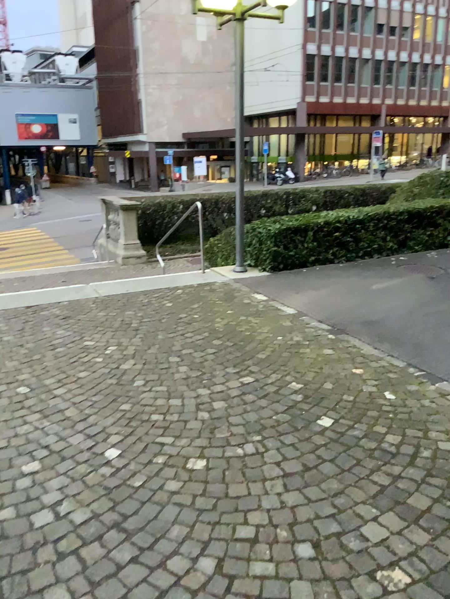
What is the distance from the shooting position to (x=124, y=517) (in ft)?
7.08

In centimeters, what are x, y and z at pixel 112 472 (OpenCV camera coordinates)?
(-55, 89, 247)

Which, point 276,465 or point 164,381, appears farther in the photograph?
point 164,381

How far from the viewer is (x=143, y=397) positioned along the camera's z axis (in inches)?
128

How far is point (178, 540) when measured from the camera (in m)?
2.02

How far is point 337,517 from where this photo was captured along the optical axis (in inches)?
83.8

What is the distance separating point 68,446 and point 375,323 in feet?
9.88

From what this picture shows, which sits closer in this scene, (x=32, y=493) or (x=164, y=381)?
(x=32, y=493)

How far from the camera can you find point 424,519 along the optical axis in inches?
83.0

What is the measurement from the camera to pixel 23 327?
4.64 m

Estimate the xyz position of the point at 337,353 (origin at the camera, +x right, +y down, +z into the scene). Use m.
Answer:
(0.90, 0.48, 3.93)

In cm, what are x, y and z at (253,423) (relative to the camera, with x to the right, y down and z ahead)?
(17, 76, 290)

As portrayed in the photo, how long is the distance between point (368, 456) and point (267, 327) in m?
2.09

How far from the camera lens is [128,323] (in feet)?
15.5

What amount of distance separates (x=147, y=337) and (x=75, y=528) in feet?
7.71

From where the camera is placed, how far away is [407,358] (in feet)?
12.6

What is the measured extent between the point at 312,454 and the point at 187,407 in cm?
87

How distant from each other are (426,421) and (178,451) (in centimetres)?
144

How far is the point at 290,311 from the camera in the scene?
4.99 metres

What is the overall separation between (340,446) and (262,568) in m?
0.94
